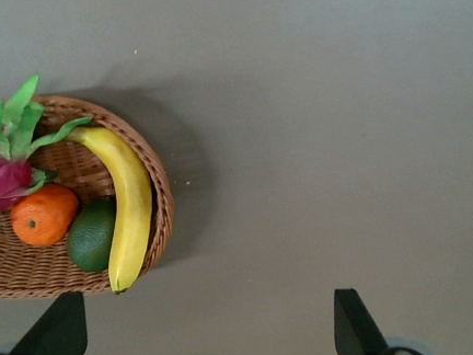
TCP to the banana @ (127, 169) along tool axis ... 0.32 m.
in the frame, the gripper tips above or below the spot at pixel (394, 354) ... Above.
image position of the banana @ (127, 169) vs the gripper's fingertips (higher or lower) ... Higher.
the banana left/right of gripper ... Left.
